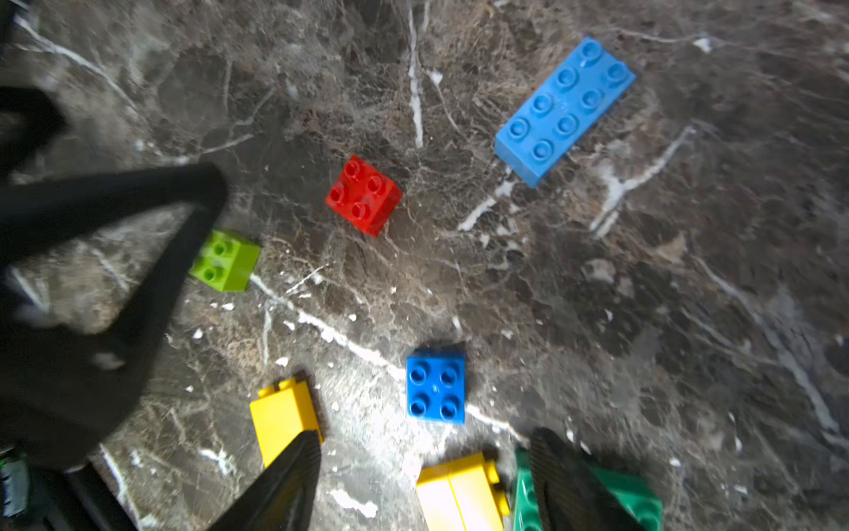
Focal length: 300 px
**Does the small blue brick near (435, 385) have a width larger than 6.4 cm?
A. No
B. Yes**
A. No

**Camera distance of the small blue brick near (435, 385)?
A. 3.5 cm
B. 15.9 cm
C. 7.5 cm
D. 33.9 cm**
B. 15.9 cm

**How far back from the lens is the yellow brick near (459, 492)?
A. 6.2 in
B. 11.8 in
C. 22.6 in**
A. 6.2 in

